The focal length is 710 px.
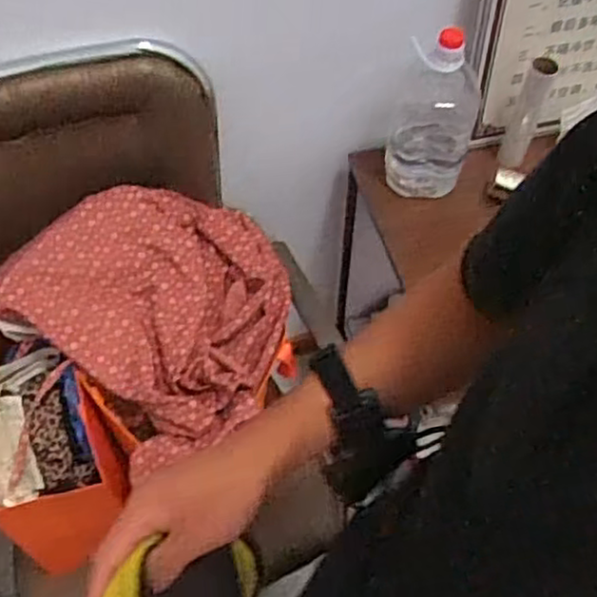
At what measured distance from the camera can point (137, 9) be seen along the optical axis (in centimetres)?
85.7

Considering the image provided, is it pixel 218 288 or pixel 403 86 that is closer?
pixel 218 288

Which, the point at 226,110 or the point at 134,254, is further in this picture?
the point at 226,110

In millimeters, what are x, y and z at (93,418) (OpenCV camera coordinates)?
(-246, 144, 859)

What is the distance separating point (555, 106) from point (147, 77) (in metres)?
0.666

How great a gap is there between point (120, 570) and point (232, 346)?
0.490 m

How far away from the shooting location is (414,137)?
1103mm

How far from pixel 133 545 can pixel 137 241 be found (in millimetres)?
522

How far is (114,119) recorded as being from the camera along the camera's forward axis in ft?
3.098

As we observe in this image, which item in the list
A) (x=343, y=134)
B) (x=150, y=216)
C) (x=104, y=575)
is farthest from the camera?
(x=343, y=134)

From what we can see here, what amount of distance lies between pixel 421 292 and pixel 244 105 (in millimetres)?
640

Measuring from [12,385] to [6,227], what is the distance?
0.231 metres

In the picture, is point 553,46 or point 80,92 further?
point 553,46

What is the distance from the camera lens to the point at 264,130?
3.597ft

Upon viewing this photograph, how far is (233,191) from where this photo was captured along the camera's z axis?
113.5 cm

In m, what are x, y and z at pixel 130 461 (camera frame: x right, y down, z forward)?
(-0.193, 0.187, 0.822)

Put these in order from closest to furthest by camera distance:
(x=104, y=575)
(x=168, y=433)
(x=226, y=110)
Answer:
1. (x=104, y=575)
2. (x=168, y=433)
3. (x=226, y=110)

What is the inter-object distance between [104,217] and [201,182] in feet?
0.726

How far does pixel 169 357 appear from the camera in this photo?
0.856m

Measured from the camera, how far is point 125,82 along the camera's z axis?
2.971 ft

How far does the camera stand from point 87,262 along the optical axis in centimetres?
90.4

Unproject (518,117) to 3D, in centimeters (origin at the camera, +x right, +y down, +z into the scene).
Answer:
(36.2, -29.8, 114.5)

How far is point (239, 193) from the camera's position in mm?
1144
